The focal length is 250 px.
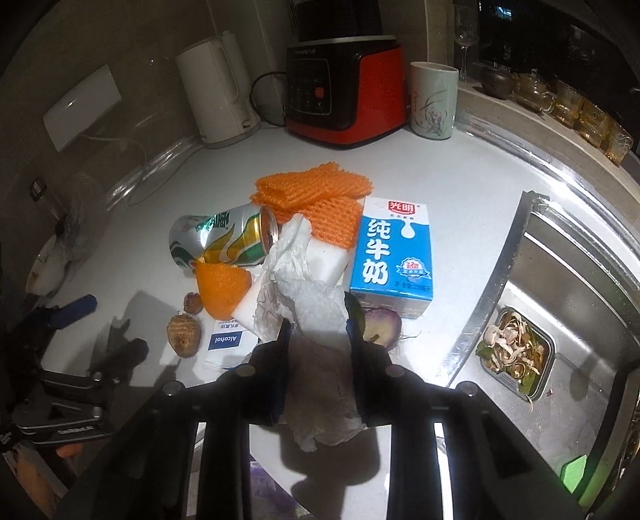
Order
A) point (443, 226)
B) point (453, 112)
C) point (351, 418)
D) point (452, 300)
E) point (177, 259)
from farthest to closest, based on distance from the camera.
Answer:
point (453, 112)
point (443, 226)
point (177, 259)
point (452, 300)
point (351, 418)

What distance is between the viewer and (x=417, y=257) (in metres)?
0.189

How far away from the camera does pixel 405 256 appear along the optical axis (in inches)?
7.49

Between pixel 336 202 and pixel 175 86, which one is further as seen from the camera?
pixel 175 86

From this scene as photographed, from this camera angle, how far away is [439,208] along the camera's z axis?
273mm

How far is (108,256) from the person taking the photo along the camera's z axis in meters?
0.337

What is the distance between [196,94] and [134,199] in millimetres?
271

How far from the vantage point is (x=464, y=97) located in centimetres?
33.8

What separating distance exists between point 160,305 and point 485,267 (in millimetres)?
370

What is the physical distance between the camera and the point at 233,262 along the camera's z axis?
22.6cm

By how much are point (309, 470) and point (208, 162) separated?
1.735 ft

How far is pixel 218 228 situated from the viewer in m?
0.220

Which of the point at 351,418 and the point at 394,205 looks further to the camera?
the point at 394,205

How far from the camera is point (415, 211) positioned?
0.217 m

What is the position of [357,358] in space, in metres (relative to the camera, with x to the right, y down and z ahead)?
(0.015, 0.037, 0.090)

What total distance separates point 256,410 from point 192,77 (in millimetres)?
555

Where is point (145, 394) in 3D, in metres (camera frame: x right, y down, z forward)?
(-0.184, 0.140, 0.187)

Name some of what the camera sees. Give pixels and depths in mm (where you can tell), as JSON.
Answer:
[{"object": "sink", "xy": [560, 256]}, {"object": "milk carton", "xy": [391, 256], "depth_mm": 191}, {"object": "glossy metal can", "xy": [223, 240], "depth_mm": 217}, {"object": "orange foam net", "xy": [316, 200]}]
